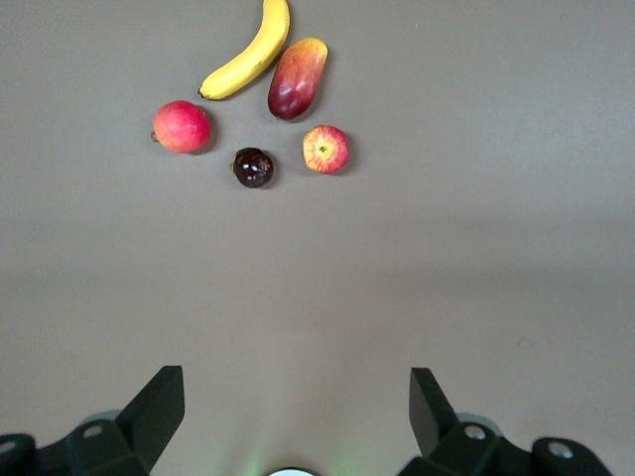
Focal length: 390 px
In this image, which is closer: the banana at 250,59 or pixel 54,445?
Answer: pixel 54,445
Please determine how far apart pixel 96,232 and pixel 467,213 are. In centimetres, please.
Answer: 61.7 centimetres
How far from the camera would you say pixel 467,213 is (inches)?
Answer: 23.8 inches
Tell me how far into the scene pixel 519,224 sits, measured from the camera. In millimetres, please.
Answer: 603 millimetres
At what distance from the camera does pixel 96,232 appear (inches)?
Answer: 25.7 inches
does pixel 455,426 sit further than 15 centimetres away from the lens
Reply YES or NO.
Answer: NO
